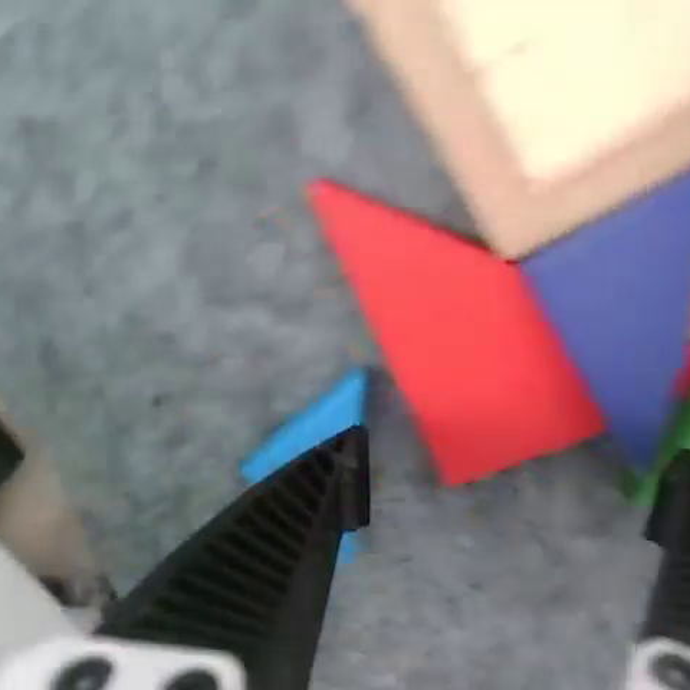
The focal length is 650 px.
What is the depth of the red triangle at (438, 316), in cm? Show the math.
Physical size ≈ 3.2 cm
Opposite edges: (381, 344), (521, 277)
Size in the image = √((521 − 381)² + (344 − 277)²) = 155 px
Distance from the camera = focal length × physical size / size in the image = 650 × 3.2 / 155 = 13.4 cm
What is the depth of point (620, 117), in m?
0.116
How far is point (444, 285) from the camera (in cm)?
13.0
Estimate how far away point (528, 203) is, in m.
0.121
